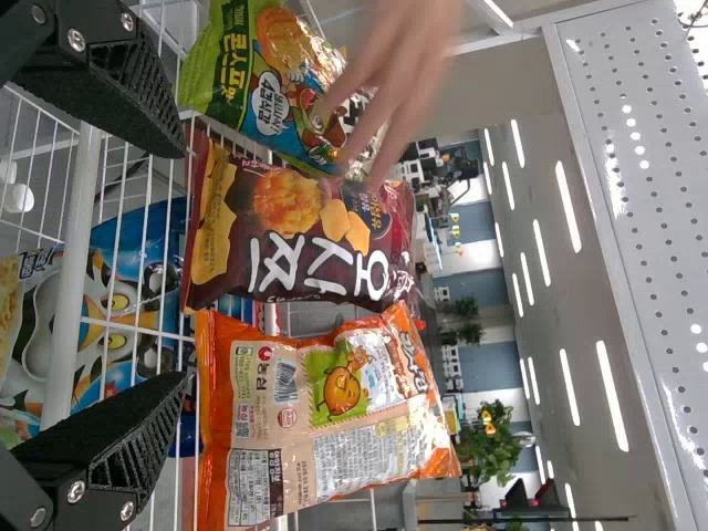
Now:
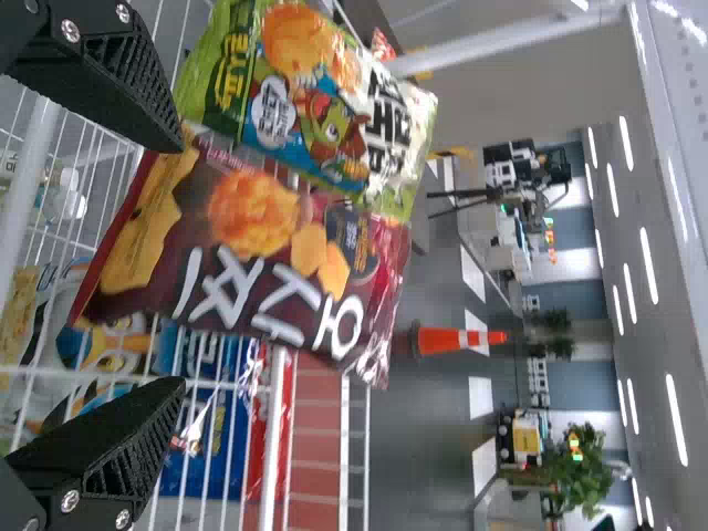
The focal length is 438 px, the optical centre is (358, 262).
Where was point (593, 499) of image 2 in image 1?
[505, 468]
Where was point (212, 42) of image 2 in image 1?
[211, 40]
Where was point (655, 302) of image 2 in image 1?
[548, 285]
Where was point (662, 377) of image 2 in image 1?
[556, 352]
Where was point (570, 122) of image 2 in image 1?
[474, 123]
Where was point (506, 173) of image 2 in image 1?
[414, 171]
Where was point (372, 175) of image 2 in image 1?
[350, 160]
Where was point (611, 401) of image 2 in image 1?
[514, 378]
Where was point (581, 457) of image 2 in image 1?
[493, 431]
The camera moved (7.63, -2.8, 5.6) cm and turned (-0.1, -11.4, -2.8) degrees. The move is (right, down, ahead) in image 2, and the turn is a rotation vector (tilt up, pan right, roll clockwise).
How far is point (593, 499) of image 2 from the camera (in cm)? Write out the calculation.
Match in image 1: (505, 468)
Lens distortion: small
With the camera's turn undone = (505, 468) rotated by (0.1, 11.4, 2.8) degrees = (598, 496)
Parallax in x = 598 − 593 = 5 px, too small to triangulate
Depth ≈ 518.8 cm
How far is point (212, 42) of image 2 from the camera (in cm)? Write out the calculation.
Match in image 1: (211, 40)
Lens distortion: small
With the camera's turn undone = (211, 40) rotated by (0.1, 11.4, 2.8) degrees = (313, 44)
Parallax in x = 313 − 212 = 101 px
Pixels from centre = 313 − 358 = -45 px
Depth = (focal length × move right − pixels from centre × move ahead) / parallax = (438 × 7.63 − (-45) × 5.6) / 101 = (3341.94 − (-252)) / 101 = 3593.94 / 101 = 35.6 cm
